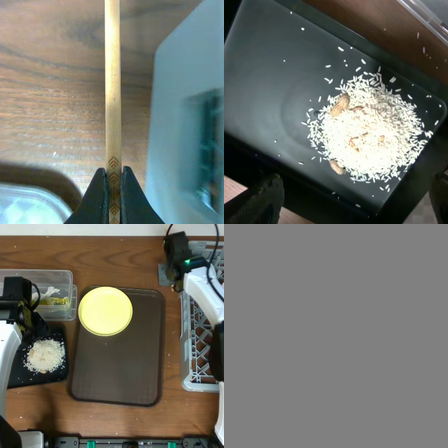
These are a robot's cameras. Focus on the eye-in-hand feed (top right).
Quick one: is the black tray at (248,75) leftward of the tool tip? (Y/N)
Y
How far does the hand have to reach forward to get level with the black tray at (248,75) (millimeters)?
148 millimeters
